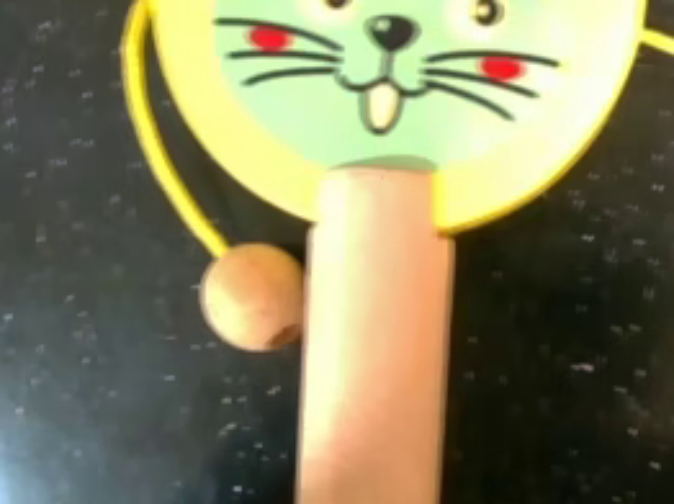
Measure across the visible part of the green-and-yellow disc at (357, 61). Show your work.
Actual span: about 4.8 cm
Opposite edges: (163, 61), (631, 61)
Apparent span = 631 - 163 = 468 px
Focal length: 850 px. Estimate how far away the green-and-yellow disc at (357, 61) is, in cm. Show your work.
Distance = focal length * actual span / apparent span = 850 * 4.8 / 468 = 8.7 cm
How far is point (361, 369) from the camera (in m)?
0.084
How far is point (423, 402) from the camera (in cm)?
8.6
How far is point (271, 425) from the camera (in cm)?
10.1
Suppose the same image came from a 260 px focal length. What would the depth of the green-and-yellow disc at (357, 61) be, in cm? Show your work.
Distance = focal length * actual span / apparent span = 260 * 4.8 / 468 = 2.7 cm
